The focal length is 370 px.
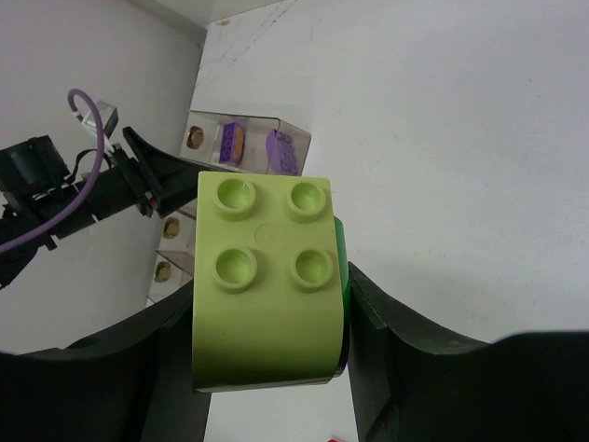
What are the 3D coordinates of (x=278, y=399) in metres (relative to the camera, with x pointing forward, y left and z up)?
(0.464, 0.021, -0.226)

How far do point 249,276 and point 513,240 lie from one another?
289mm

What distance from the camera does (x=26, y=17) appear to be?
22.75 inches

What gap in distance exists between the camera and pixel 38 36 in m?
0.593

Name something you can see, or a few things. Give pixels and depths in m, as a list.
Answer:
- yellow-green brick (267, 276): 0.101 m

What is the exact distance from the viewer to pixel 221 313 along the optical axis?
9.5cm

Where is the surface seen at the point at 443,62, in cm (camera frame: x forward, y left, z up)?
(36.9, -15.0, 16.0)

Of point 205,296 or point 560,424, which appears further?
point 205,296

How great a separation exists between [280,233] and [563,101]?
308mm

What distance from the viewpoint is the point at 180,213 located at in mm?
628

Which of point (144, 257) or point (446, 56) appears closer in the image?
point (446, 56)

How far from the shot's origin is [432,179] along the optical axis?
36.2cm

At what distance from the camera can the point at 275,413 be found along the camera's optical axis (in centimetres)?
46.5

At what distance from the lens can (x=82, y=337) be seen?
2.419 feet

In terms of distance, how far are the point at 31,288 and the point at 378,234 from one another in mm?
632

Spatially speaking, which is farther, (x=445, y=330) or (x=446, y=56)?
(x=446, y=56)

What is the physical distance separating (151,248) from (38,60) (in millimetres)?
399

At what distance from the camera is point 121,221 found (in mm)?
750
